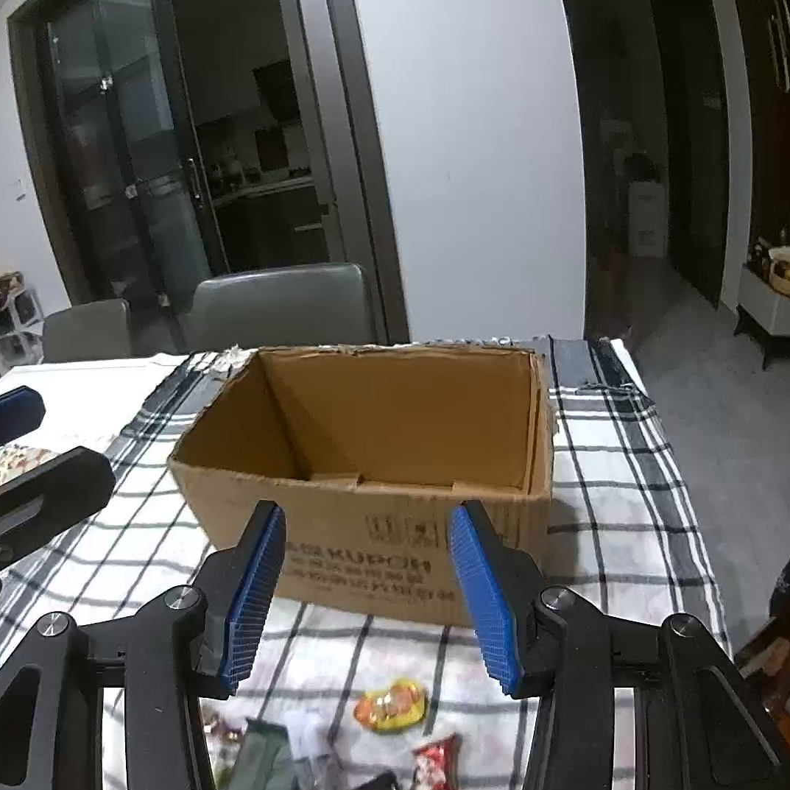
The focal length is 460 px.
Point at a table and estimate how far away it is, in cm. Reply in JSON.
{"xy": [82, 383], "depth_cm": 79.5}
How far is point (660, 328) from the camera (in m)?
2.020
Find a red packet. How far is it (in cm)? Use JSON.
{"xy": [435, 776], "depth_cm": 18.9}
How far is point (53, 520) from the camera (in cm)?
8.9
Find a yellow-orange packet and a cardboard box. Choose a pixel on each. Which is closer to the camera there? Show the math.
Yellow-orange packet: pixel (391, 706), depth ≈ 23.7 cm
Cardboard box: pixel (361, 441), depth ≈ 40.4 cm
Comparison: 23.7 < 40.4
Answer: yellow-orange packet
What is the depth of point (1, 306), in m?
1.638
